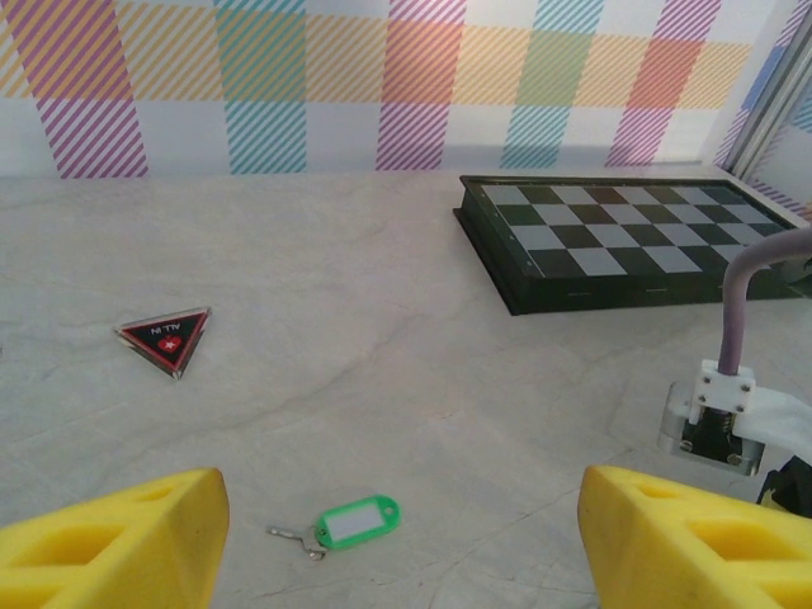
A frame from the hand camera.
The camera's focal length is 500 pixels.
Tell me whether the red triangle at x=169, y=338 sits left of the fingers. yes
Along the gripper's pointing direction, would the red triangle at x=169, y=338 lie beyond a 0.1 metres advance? yes
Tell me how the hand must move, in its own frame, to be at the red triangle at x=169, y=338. 0.165 metres left, then 0.104 metres down, then 0.242 metres forward
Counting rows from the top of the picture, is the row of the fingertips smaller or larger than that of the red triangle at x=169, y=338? larger
